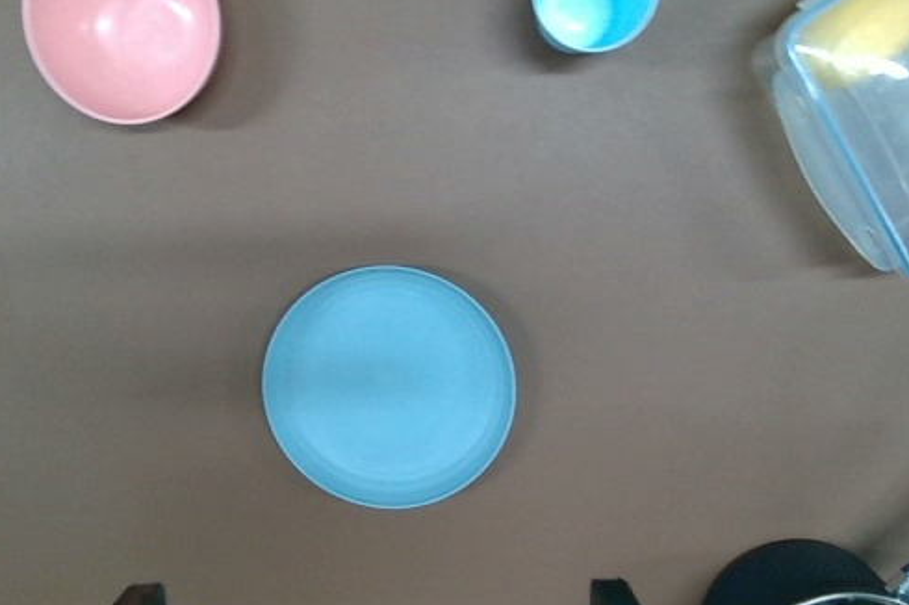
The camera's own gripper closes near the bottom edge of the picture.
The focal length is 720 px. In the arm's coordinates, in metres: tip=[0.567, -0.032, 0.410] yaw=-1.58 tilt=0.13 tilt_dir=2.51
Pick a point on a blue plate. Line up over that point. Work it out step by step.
Blue plate: at (386, 385)
Where the gripper would land: (449, 292)
Gap right in the picture ~ -0.050 m
Gap up in the picture ~ -0.076 m
Picture right, in the arm's axes = (cos(yaw), sin(yaw)) = (cos(-1.58), sin(-1.58)) = (-0.009, -1.000)
Picture up, in the arm's axes = (-sin(yaw), cos(yaw)) = (1.000, -0.009)
Move = gap right * picture right + gap up * picture up = -0.050 * (-0.009, -1.000) + (-0.076) * (1.000, -0.009) = (-0.076, 0.051) m
New position = tip + move = (0.567, -0.032) + (-0.076, 0.051) = (0.491, 0.019) m
Length of the move = sqrt((-0.076)**2 + 0.051**2) = 0.092 m
Already lined up (within 0.02 m)? 0.092 >= 0.02, so no
